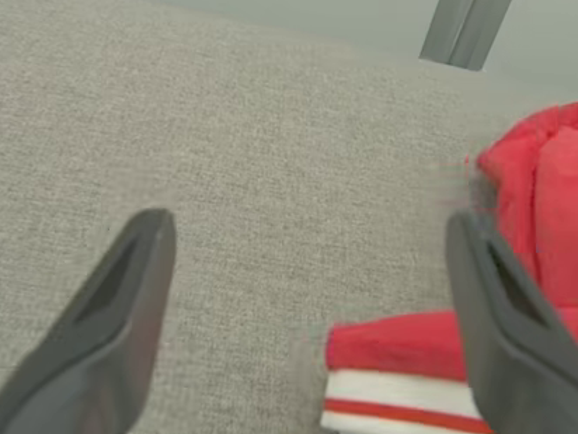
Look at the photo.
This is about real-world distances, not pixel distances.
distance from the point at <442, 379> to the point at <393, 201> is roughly 0.128 metres
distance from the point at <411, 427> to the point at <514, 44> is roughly 0.655 metres
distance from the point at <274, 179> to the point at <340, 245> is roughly 0.045 metres
